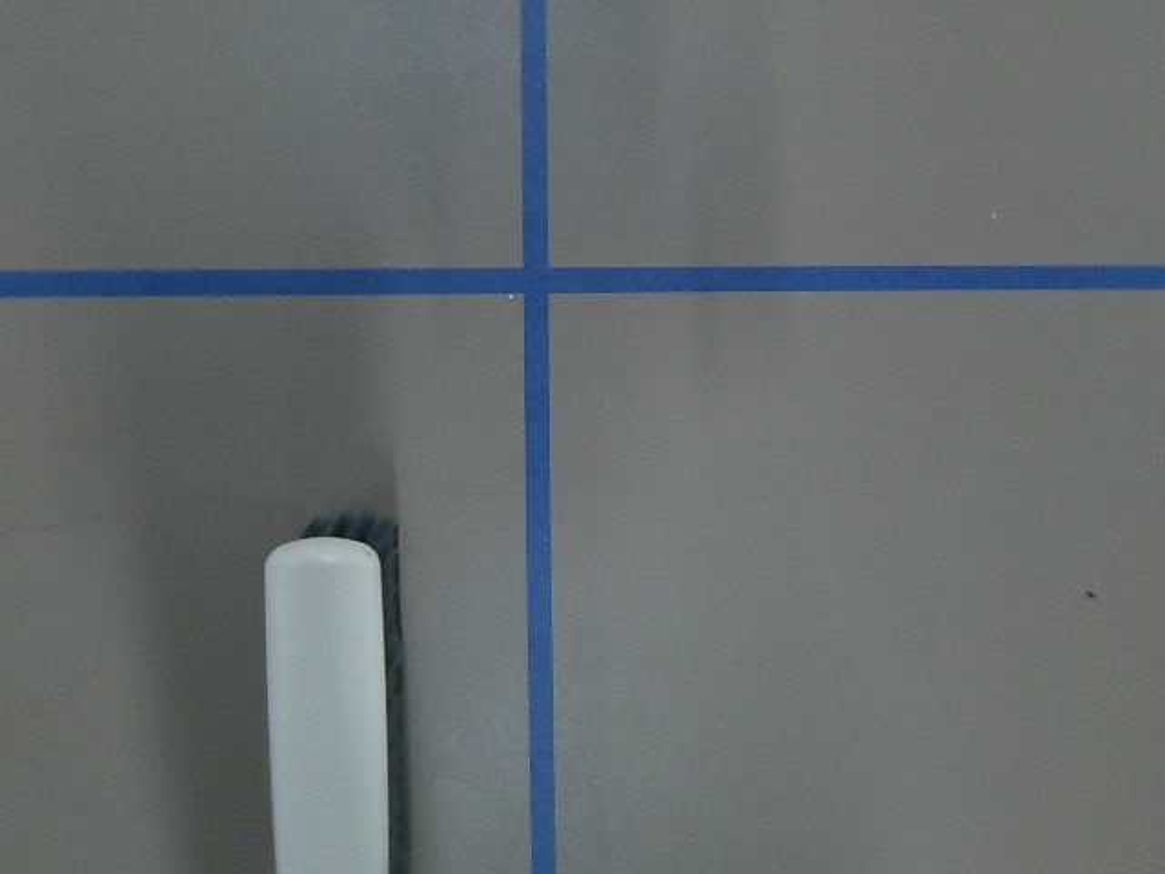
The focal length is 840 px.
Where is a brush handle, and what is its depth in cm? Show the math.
Pixel: (324, 619)
Opposite edges: (267, 707), (384, 704)
Span in the image = sqrt((384 - 267)**2 + (707 - 704)**2) = 117 px
True span ~ 3.8 cm
Distance = focal length * true span / span in the image = 840 * 3.8 / 117 = 27.3 cm
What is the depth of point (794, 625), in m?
0.344
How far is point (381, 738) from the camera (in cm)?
28.5
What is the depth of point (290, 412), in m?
0.326
